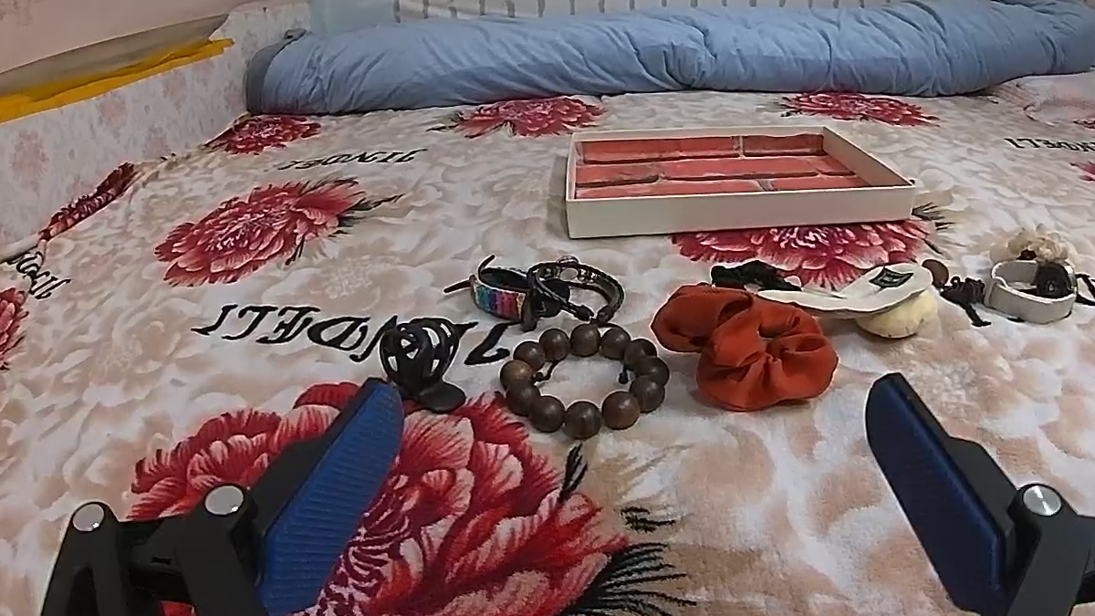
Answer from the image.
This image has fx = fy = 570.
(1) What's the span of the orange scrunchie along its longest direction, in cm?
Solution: roughly 10.1 centimeters
